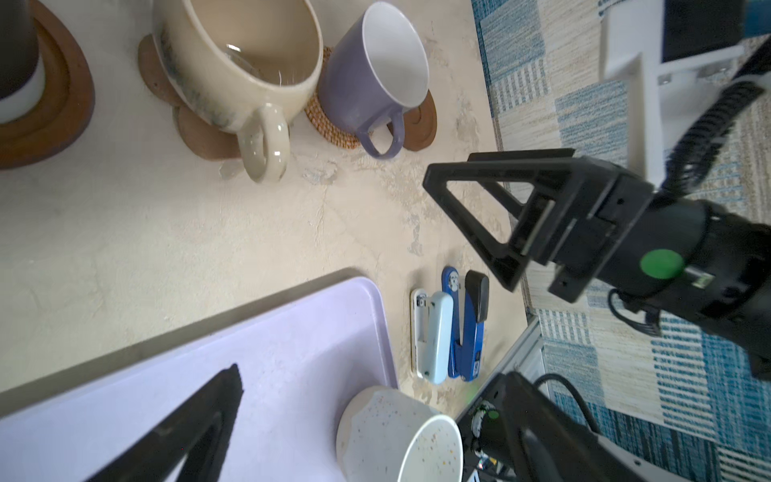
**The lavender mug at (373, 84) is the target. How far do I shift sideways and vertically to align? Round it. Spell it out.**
one centimetre to the right, nine centimetres up

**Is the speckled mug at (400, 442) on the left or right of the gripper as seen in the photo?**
right

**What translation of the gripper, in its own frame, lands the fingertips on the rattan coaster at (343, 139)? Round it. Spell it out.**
three centimetres to the left, four centimetres up, twenty-six centimetres forward

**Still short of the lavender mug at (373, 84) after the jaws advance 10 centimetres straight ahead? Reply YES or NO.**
YES

